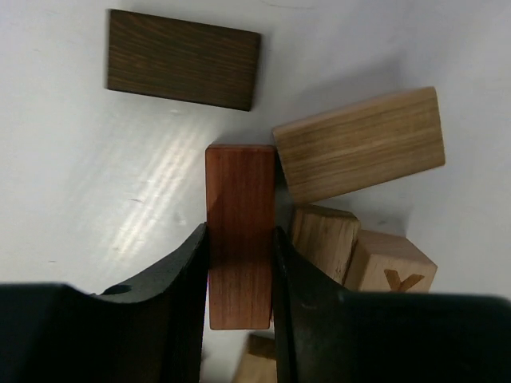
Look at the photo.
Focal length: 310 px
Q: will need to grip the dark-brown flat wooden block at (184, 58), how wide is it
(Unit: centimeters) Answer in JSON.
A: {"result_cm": 2.9}
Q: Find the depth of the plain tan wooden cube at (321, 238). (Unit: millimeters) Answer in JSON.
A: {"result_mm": 135}
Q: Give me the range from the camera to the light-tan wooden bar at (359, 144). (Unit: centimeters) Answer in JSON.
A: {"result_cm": 11.5}
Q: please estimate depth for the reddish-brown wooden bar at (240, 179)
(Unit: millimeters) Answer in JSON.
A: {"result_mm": 131}
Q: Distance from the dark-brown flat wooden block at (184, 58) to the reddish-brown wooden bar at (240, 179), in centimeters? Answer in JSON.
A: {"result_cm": 5.2}
